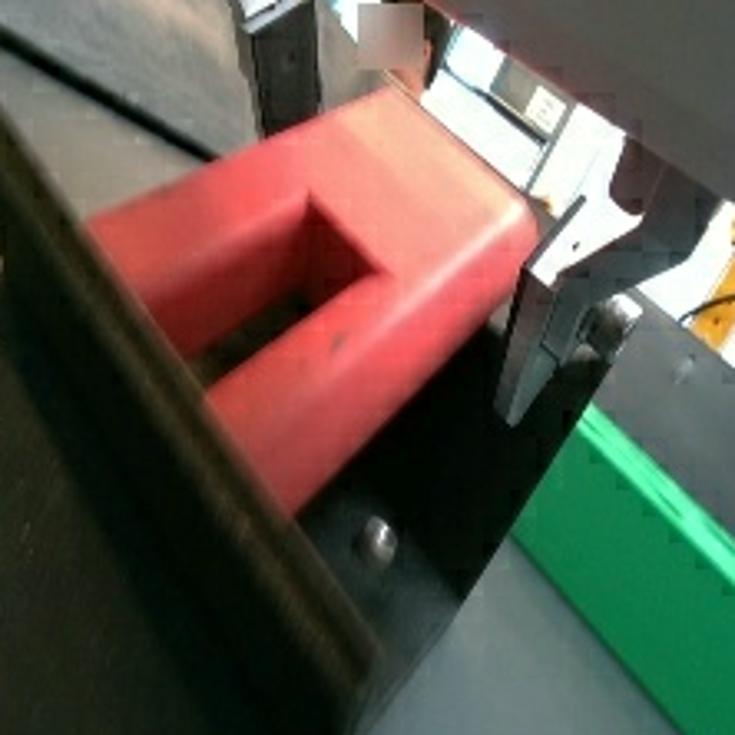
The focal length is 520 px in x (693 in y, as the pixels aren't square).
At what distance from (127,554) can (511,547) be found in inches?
6.88

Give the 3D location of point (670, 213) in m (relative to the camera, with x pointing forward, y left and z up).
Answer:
(0.084, -0.050, 0.019)

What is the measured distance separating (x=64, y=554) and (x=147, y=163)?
0.226 meters

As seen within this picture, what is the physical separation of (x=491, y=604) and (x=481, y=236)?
0.325 ft

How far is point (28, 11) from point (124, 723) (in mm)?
287

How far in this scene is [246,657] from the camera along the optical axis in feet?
0.287

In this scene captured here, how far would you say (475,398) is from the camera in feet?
0.479

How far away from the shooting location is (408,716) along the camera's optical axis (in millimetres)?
113

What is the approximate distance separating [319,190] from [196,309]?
0.037 metres

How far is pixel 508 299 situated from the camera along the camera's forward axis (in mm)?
143

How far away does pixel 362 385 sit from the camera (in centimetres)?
10.1

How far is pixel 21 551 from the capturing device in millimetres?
82

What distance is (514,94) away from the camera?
106.84 inches

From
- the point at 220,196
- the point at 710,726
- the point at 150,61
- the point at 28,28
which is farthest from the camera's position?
the point at 150,61

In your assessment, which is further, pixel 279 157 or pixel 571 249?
pixel 279 157

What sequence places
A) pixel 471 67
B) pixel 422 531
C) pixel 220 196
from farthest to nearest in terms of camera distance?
pixel 471 67 → pixel 422 531 → pixel 220 196

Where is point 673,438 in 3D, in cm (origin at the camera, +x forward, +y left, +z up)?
(50.1, -29.9, -5.2)

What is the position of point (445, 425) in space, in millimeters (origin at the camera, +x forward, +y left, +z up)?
(150, -23, -13)

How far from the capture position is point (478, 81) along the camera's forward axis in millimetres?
2779

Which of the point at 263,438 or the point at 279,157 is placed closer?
the point at 263,438

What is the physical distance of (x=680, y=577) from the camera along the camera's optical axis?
0.208 metres

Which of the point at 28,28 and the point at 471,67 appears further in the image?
the point at 471,67
